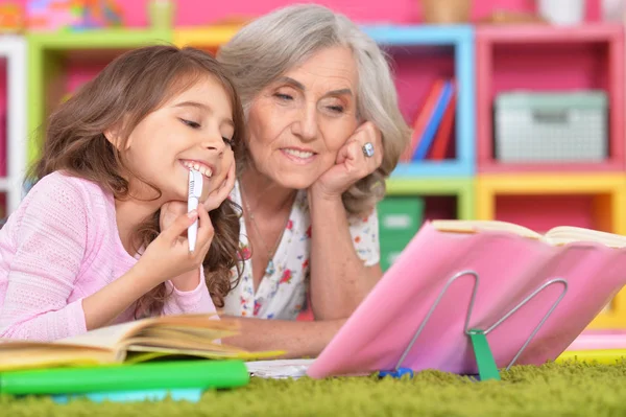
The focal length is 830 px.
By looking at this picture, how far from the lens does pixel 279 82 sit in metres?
1.57

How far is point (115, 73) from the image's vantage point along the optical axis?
123 cm

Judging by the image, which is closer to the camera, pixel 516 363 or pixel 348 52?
pixel 516 363

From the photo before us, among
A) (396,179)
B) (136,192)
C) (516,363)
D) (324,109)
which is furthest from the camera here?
(396,179)

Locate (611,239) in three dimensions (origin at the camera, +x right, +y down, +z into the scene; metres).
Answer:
(0.30, 0.03, 0.84)

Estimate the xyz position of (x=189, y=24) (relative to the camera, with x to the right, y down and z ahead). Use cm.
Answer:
(-49, -72, 329)

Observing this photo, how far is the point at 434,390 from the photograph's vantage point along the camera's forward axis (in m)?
0.69

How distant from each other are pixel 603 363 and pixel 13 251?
0.75m

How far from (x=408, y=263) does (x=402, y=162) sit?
6.53ft

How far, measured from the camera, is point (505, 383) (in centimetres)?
78

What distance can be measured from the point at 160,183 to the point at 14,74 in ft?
6.58

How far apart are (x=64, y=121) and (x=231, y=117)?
0.25 metres

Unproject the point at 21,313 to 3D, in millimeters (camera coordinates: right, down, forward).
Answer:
(-333, 119, 952)

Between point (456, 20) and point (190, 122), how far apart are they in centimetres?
201

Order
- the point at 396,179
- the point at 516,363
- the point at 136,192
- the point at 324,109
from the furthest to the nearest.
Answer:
the point at 396,179 → the point at 324,109 → the point at 136,192 → the point at 516,363

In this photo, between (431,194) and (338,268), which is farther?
(431,194)

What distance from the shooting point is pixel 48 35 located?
2.93 meters

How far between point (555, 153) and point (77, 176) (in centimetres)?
211

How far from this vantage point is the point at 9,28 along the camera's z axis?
2.95 metres

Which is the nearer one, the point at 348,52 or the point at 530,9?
the point at 348,52

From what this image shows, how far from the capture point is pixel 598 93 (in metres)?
2.91

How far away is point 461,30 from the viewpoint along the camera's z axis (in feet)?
9.48

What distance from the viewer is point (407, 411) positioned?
61cm
